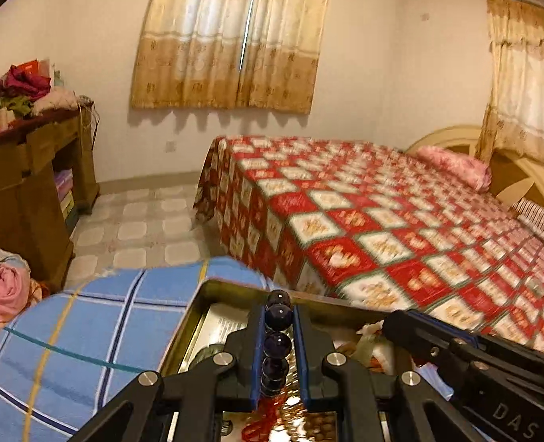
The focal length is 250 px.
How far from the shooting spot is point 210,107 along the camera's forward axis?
5.721ft

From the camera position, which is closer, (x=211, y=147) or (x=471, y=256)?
(x=471, y=256)

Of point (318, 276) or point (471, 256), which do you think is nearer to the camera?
point (318, 276)

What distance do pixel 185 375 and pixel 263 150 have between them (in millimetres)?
919

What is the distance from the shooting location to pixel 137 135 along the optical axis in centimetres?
166.1

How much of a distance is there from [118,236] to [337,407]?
155.3 centimetres

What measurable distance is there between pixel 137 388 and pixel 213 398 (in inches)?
0.99

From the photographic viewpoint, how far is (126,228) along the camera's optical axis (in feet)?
4.50

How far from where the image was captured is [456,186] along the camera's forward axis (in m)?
1.18

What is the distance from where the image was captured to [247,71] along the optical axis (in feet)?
5.52

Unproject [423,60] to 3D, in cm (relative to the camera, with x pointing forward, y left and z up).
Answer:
(175.0, -149.6, 169.1)

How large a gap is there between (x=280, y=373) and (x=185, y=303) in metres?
0.17

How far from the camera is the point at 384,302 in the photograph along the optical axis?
302mm

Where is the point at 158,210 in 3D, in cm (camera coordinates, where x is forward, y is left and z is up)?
(160.0, 79.2, 8.8)

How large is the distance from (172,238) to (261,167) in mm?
851

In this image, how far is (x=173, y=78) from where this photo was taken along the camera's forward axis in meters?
1.50

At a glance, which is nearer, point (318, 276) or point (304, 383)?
point (304, 383)

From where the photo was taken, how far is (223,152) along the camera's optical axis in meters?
0.97

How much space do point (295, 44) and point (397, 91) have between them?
1208 millimetres

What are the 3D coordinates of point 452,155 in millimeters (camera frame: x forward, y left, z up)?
(1419, -1321, 532)

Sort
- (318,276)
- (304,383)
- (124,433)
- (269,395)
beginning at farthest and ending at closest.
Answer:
(318,276) → (269,395) → (304,383) → (124,433)

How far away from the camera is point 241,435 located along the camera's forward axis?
0.12m

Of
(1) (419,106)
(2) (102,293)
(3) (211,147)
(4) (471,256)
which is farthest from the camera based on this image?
(1) (419,106)
